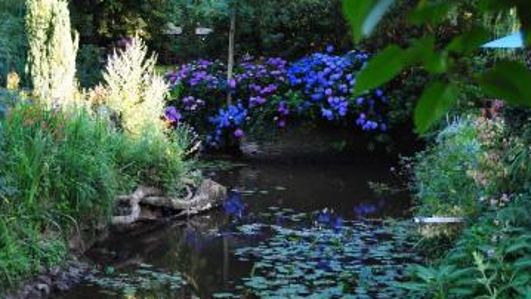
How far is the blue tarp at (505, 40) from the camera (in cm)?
457.8
